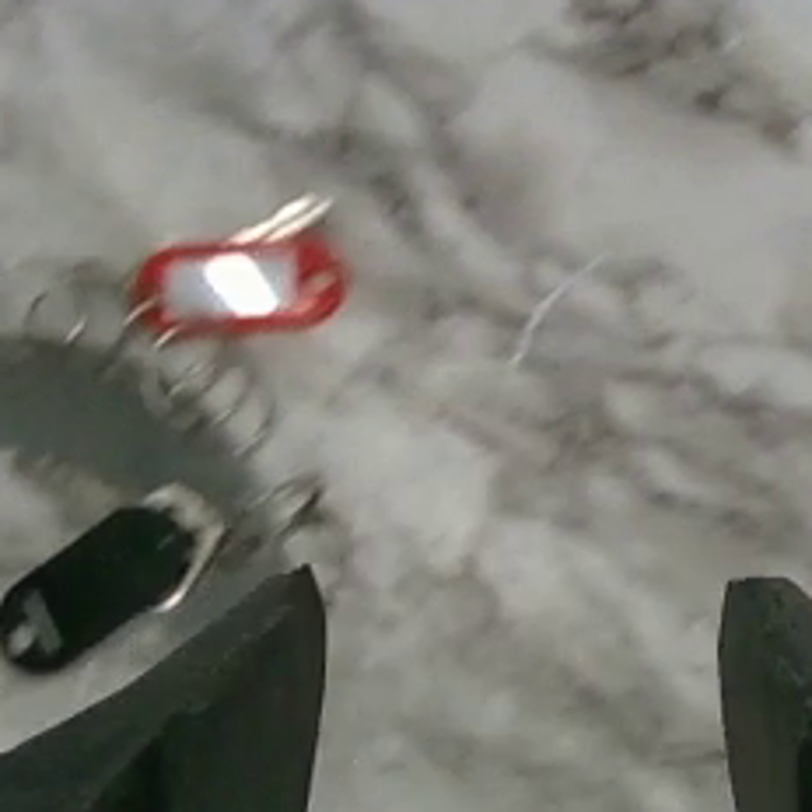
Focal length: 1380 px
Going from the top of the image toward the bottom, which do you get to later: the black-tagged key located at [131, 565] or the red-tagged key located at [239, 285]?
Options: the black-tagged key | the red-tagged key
the black-tagged key

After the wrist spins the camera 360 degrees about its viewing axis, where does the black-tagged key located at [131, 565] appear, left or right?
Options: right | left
left

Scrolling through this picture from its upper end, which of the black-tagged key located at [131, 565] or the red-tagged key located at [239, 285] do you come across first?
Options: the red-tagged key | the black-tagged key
the red-tagged key

